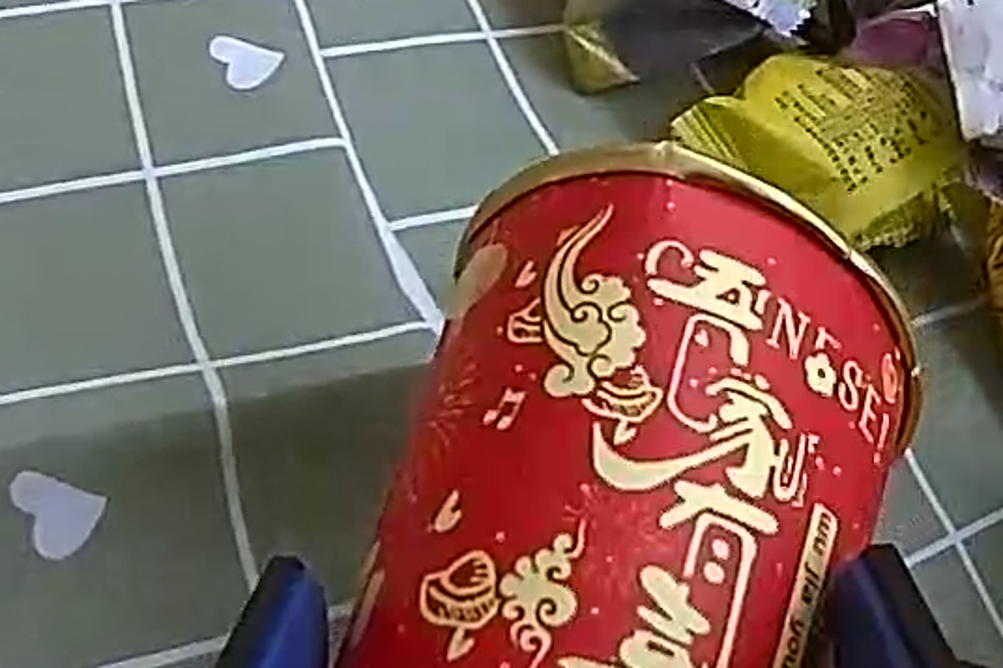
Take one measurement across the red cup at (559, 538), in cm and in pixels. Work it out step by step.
True span ≈ 4.5 cm
Edges: (393, 486), (816, 619)
Span in pixels = √((816 − 393)² + (619 − 486)²) = 443 px
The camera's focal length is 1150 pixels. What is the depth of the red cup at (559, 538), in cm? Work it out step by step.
Distance = focal length × true span / span in pixels = 1150 × 4.5 / 443 = 11.7 cm
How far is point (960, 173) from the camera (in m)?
0.251
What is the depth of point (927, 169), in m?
0.246
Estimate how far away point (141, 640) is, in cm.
15.8
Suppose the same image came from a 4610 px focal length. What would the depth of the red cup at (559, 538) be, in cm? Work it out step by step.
Distance = focal length × true span / span in pixels = 4610 × 4.5 / 443 = 46.8 cm
